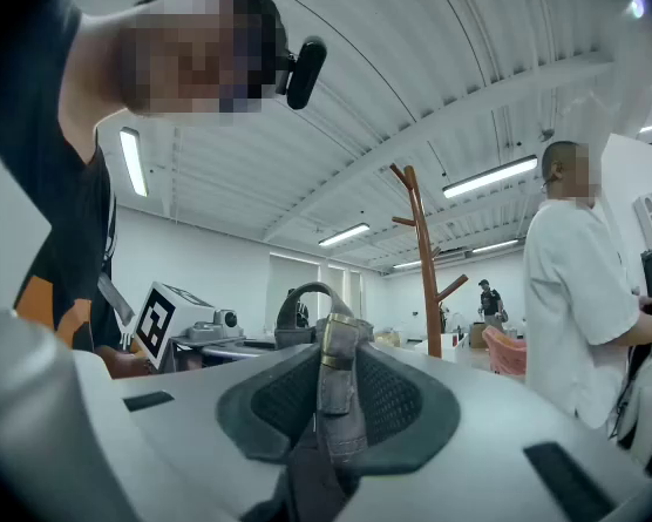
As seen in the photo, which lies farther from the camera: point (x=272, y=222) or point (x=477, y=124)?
Point (x=272, y=222), it's more distant.
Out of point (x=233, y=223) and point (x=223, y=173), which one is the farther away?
Point (x=233, y=223) lies farther out.
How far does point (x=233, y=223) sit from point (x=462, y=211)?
~4.38 metres
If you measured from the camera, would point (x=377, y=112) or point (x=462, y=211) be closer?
Looks like point (x=377, y=112).
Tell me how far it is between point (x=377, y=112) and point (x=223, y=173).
Best guess: 1.95 metres.
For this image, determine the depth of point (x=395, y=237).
Roughly 3.95 metres.
